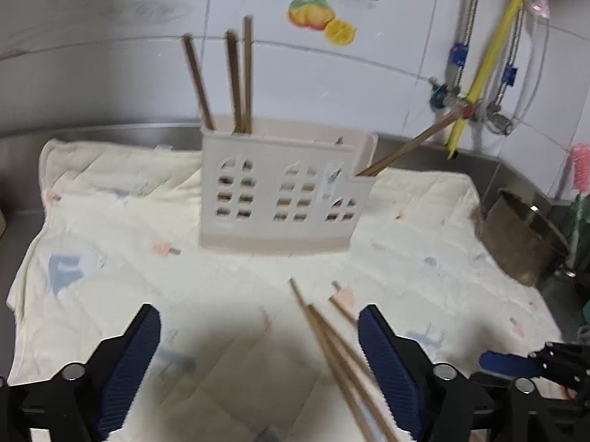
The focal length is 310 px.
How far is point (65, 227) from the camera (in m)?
0.328
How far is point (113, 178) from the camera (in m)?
0.352
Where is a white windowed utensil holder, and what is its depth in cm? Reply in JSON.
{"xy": [282, 187], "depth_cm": 31.0}
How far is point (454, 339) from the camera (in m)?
0.284
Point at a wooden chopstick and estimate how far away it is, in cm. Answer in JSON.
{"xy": [185, 38], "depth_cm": 19.3}
